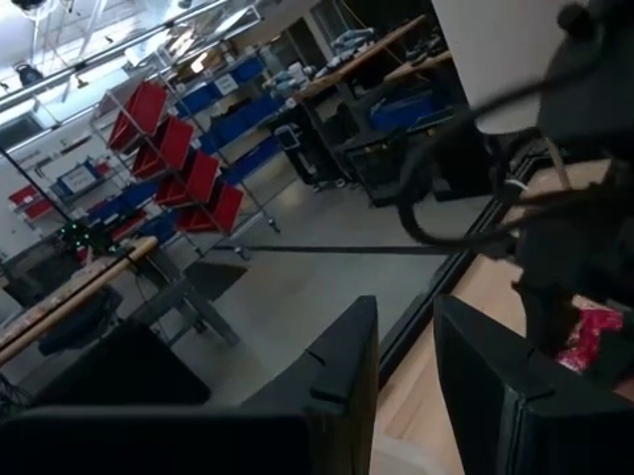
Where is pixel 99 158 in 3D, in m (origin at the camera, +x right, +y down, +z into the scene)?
(-2.469, -0.900, 5.158)

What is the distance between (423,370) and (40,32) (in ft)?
19.151

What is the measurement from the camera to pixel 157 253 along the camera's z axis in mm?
2656

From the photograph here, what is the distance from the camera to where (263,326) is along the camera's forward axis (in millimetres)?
2804

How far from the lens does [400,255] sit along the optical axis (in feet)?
8.332

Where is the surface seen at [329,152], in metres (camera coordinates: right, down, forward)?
(0.129, -0.806, 4.068)

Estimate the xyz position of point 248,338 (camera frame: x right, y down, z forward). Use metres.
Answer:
(-0.424, 0.643, 2.772)

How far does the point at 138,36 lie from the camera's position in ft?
17.463

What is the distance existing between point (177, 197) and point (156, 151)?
15.90 inches

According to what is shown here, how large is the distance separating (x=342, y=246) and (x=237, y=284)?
1075 millimetres

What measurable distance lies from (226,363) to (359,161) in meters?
1.692

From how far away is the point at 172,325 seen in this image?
322.2cm

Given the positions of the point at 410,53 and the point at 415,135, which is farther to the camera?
the point at 410,53

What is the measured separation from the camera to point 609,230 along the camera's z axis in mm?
216

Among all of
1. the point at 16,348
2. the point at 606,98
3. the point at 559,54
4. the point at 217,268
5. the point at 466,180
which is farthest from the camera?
the point at 217,268

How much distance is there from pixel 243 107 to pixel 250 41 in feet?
3.452

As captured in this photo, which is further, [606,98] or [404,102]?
[404,102]

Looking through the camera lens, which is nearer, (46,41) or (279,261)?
(279,261)

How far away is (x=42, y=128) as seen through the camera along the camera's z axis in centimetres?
502.6

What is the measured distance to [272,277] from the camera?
339.4cm

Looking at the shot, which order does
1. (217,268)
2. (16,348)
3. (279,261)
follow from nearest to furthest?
(16,348) → (279,261) → (217,268)

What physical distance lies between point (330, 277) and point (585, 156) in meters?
2.241

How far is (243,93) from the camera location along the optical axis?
17.475 feet
